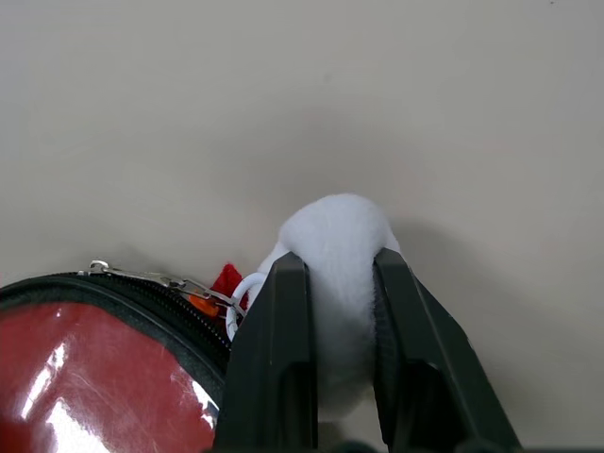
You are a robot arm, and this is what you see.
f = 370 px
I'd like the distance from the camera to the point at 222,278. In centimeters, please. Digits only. 15
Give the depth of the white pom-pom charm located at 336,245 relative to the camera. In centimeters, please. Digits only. 8
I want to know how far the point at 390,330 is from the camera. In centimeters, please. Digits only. 6
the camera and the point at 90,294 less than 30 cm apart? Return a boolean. True
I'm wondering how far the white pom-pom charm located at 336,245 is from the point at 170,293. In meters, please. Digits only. 0.08
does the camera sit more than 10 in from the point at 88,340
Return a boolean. False
